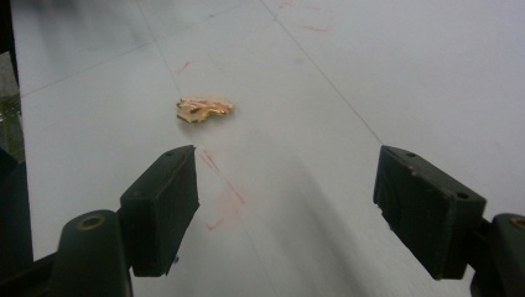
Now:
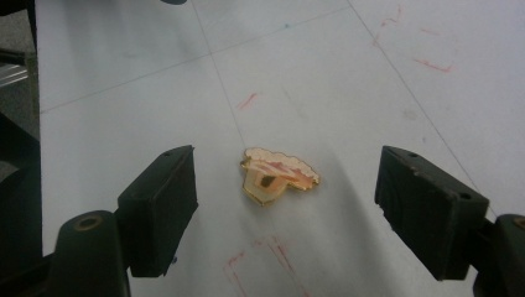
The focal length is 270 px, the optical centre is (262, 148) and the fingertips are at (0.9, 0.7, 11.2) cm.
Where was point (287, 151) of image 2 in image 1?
[213, 94]
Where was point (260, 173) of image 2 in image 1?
[190, 107]
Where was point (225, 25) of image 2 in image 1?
[166, 20]
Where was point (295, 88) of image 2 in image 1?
[218, 54]
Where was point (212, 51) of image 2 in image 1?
[156, 38]
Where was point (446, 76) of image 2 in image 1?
[325, 34]
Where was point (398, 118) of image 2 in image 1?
[291, 64]
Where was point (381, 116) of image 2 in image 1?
[280, 65]
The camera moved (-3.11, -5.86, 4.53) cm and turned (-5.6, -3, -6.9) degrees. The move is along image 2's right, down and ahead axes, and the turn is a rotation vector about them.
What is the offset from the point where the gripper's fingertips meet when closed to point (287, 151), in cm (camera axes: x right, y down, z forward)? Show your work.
Match in image 1: (213, 94)
Lens distortion: small
Without the rotation = (213, 94) rotated by (5.6, 3, 6.9) degrees = (235, 62)
Shift in y = 62 - 151 = -89 px
Pixels from centre = 62 - 148 = -86 px
Depth = (focal length * move down - pixels from centre * move ahead) / shift = (270 * (-5.86) - (-86) * 4.53) / (-89) = (-1582.2 - (-389.58)) / (-89) = -1192.62 / (-89) = 13.4 cm
Right of the camera = (x - centre x) * depth / focal length = (287 - 262) * 13.4 / 270 = 1.2 cm
Down from the camera = (y - centre y) * depth / focal length = (151 - 148) * 13.4 / 270 = 0.1 cm
Offset = (right, down, depth) - fingertips = (1.2, 0.1, 13.4) - (0.9, 0.7, 11.2) = (0.3, -0.6, 2.2) cm
Is that point where the fingertips would close? no
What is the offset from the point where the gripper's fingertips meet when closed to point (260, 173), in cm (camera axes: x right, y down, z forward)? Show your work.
Match in image 1: (190, 107)
Lens distortion: small
Without the rotation = (190, 107) rotated by (5.6, 3, 6.9) degrees = (211, 73)
Shift in y = 73 - 173 = -100 px
Pixels from centre = 73 - 148 = -75 px
Depth = (focal length * move down - pixels from centre * move ahead) / shift = (270 * (-5.86) - (-75) * 4.53) / (-100) = (-1582.2 - (-339.75)) / (-100) = -1242.45 / (-100) = 12.4 cm
Right of the camera = (x - centre x) * depth / focal length = (260 - 262) * 12.4 / 270 = -0.1 cm
Down from the camera = (y - centre y) * depth / focal length = (173 - 148) * 12.4 / 270 = 1.1 cm
Offset = (right, down, depth) - fingertips = (-0.1, 1.1, 12.4) - (0.9, 0.7, 11.2) = (-1.0, 0.4, 1.2) cm
Is that point where the fingertips would close? maybe
